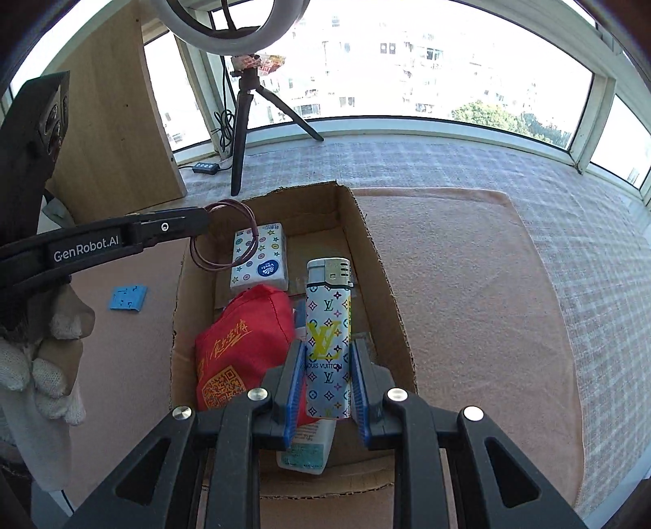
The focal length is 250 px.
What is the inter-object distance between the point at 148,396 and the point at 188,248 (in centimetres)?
17.2

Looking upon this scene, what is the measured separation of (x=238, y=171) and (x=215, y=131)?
13.5 centimetres

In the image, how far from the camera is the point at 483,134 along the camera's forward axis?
39.2 cm

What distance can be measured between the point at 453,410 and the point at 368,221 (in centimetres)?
22.7

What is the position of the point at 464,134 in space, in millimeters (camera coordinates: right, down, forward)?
(281, -303, 393)

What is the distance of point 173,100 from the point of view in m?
0.34

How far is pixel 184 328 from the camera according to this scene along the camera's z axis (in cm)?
18.9

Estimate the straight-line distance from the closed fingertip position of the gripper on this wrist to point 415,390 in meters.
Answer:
0.06

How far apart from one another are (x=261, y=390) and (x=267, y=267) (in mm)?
162

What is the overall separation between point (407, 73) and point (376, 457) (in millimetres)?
573

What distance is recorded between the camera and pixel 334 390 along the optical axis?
0.350ft

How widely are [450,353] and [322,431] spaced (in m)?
0.13

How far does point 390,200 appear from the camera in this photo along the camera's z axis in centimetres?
31.1

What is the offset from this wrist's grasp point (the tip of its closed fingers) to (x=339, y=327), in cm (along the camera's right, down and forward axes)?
(0.5, -1.5, -1.3)

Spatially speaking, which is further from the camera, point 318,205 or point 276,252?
point 318,205

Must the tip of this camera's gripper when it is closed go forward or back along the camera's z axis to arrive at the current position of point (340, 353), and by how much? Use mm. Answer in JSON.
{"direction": "back", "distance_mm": 18}

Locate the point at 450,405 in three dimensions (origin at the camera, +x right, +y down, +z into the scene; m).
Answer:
(0.108, 0.107, 0.182)

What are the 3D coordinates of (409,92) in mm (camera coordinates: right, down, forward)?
(162, -370, 368)

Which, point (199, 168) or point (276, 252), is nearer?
point (276, 252)

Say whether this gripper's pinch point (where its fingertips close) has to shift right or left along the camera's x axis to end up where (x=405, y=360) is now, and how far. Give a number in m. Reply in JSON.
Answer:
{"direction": "right", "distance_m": 0.051}

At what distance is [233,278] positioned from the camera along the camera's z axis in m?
0.23

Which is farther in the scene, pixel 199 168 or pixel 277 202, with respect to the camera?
pixel 199 168

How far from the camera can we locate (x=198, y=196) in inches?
14.60

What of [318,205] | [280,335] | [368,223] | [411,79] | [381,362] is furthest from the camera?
[411,79]

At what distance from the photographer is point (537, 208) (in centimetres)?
29.5

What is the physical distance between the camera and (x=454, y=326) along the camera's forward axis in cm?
21.9

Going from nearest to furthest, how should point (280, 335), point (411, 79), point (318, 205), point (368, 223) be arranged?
1. point (280, 335)
2. point (318, 205)
3. point (368, 223)
4. point (411, 79)
